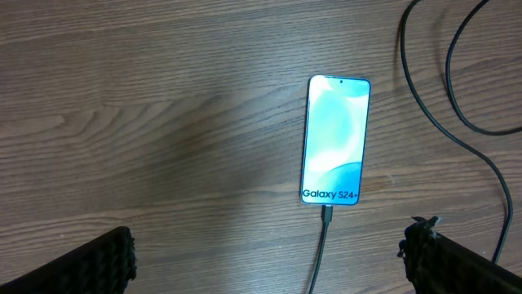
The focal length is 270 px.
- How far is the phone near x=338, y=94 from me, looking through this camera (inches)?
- It's about 12.5 in away.
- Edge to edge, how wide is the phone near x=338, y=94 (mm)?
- Probably around 74 mm.
